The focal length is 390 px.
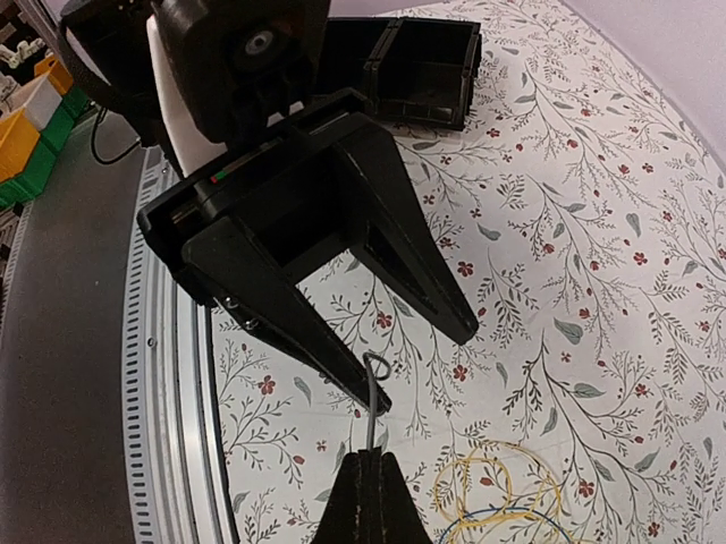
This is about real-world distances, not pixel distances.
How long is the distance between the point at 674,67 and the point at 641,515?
0.62 meters

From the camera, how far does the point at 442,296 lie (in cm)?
12.4

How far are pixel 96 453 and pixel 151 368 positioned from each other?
0.445 feet

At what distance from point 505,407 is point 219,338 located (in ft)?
0.97

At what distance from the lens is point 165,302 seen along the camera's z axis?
0.42m

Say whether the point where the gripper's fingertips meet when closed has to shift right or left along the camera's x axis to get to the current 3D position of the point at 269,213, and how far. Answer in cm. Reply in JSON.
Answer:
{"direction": "left", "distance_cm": 3.6}

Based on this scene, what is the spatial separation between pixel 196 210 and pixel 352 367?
76 mm

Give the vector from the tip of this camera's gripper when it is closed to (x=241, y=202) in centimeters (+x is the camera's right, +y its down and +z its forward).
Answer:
(-4.3, -7.5, 3.0)

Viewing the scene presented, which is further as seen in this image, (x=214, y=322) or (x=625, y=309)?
(x=214, y=322)

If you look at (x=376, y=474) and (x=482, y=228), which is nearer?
(x=376, y=474)

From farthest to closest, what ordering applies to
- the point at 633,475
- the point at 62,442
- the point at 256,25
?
the point at 62,442, the point at 633,475, the point at 256,25

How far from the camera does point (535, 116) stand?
0.45 metres

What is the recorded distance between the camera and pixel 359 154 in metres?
0.13

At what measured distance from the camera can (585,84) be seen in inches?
18.57

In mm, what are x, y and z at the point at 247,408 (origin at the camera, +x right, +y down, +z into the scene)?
(-114, 136, 351)

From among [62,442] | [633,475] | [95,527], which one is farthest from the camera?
[62,442]

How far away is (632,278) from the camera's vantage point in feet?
1.11

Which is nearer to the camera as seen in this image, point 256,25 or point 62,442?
point 256,25

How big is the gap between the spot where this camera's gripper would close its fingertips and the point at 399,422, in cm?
24.7

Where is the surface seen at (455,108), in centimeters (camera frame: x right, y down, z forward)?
(10.6, -18.8, 41.7)

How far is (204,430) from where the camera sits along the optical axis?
34.7cm

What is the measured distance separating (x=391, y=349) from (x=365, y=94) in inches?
12.02

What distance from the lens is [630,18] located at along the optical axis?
46.2 centimetres

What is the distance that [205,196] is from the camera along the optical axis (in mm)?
122

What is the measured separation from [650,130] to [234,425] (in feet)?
2.09

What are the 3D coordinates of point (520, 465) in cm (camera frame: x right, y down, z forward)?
(13.4, 16.9, 28.7)

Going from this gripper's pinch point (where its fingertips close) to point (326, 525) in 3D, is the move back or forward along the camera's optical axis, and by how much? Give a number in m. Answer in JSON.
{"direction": "back", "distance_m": 0.032}
